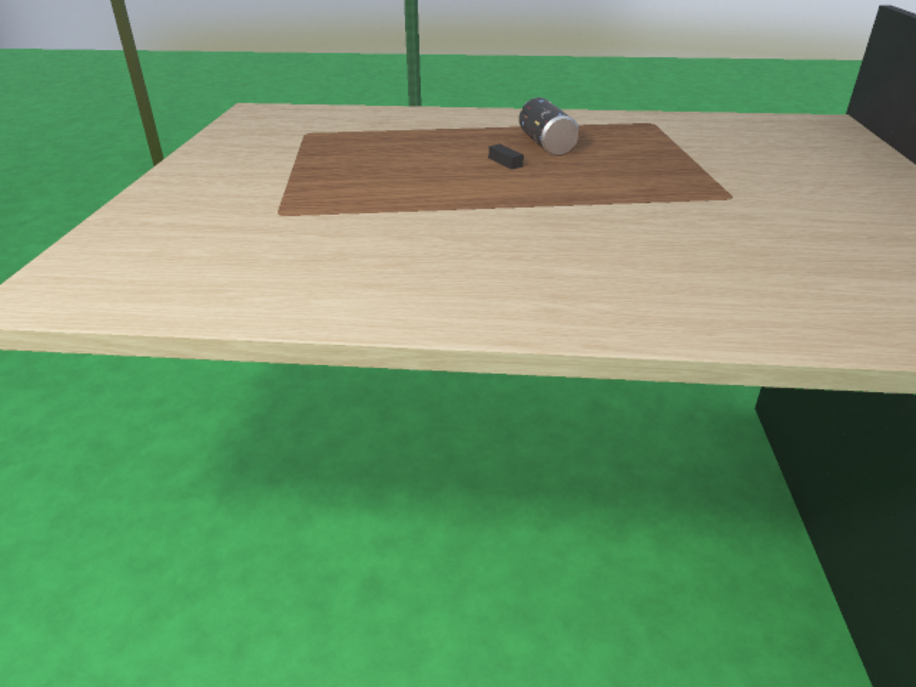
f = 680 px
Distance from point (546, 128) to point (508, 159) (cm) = 8 cm
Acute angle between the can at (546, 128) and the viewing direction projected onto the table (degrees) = 14 deg
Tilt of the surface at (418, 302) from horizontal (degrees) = 0 deg
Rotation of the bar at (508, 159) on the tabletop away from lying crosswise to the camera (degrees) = 57 deg
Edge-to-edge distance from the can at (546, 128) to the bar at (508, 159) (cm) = 5 cm
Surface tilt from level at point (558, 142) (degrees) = 90 deg
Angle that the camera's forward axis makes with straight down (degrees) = 56 deg
